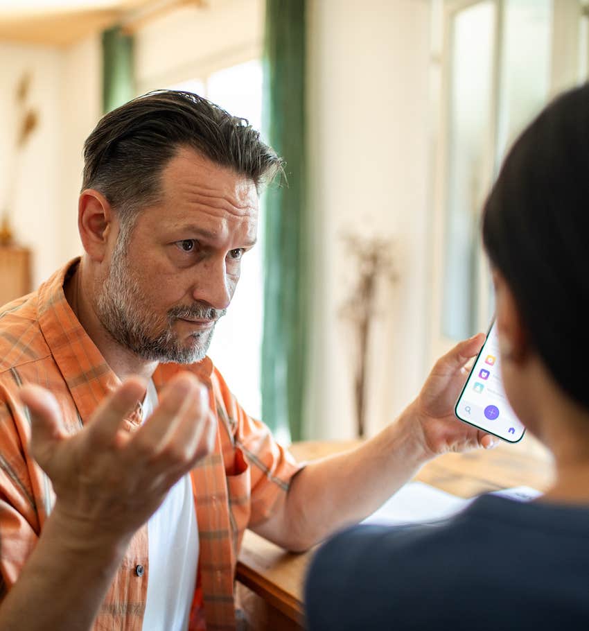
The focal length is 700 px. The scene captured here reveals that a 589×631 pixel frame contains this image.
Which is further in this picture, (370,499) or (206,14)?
(206,14)

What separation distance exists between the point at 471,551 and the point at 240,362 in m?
4.46

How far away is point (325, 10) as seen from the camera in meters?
3.66

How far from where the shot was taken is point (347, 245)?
3.59m

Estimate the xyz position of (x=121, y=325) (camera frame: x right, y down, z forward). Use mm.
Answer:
(-281, 16, 1133)

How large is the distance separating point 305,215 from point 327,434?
1209 millimetres

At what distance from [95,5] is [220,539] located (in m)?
4.95

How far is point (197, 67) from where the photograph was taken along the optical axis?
4.86 m

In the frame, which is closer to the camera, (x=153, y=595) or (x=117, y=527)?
(x=117, y=527)

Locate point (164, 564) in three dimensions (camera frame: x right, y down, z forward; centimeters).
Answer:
(-21, 40, 112)

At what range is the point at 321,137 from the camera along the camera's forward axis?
12.3 ft

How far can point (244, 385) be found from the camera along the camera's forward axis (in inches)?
193

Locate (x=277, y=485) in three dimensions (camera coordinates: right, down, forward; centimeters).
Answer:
(-3, 32, 129)

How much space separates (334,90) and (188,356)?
2.81 metres

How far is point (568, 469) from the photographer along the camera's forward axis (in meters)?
0.50

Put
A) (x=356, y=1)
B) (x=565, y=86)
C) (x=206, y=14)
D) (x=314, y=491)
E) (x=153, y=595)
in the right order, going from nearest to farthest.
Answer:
(x=153, y=595)
(x=314, y=491)
(x=565, y=86)
(x=356, y=1)
(x=206, y=14)

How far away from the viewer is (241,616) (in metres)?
1.28

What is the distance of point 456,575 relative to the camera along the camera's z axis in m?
0.44

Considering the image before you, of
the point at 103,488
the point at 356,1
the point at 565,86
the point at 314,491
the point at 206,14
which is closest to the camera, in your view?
the point at 103,488

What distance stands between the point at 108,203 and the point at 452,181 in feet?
7.19

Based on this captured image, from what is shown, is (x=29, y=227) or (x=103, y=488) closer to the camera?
(x=103, y=488)

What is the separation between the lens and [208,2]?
453 cm

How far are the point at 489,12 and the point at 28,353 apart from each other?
2.48 meters
